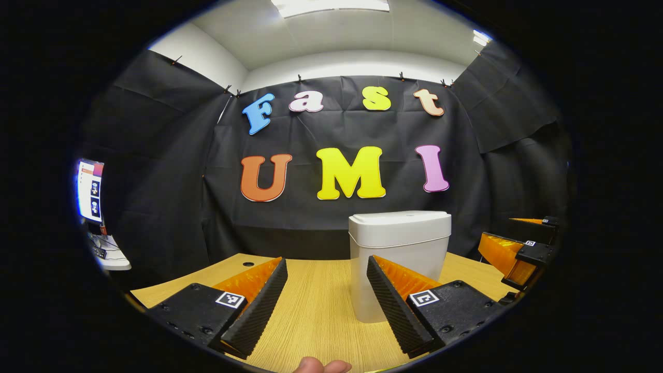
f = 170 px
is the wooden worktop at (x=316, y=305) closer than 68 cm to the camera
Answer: Yes
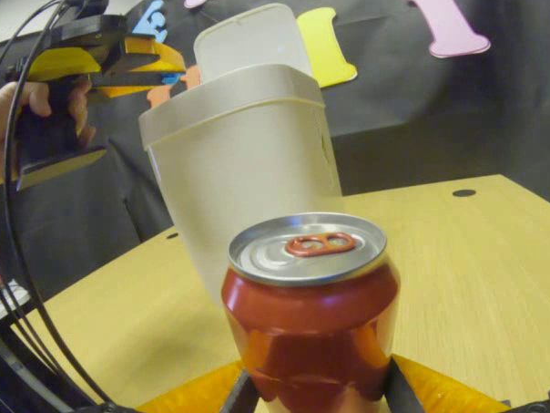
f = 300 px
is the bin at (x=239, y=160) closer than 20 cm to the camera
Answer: No
